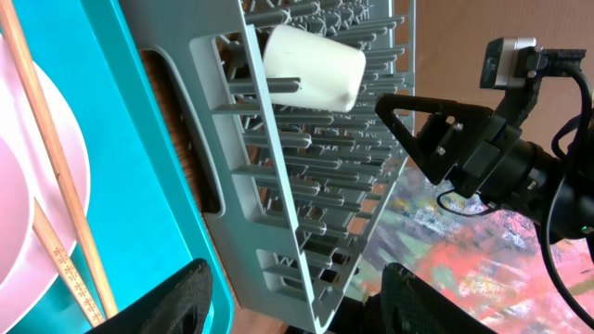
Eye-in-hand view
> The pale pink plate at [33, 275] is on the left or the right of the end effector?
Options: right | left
left
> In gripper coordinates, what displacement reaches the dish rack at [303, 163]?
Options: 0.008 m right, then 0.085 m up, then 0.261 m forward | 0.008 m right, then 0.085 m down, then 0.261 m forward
0.008 m right, then 0.085 m down, then 0.261 m forward
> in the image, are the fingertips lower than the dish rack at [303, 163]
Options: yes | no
yes
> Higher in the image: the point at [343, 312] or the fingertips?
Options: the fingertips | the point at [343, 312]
the fingertips
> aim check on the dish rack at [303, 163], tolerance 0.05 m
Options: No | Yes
No
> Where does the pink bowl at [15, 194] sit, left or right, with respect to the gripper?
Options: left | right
left
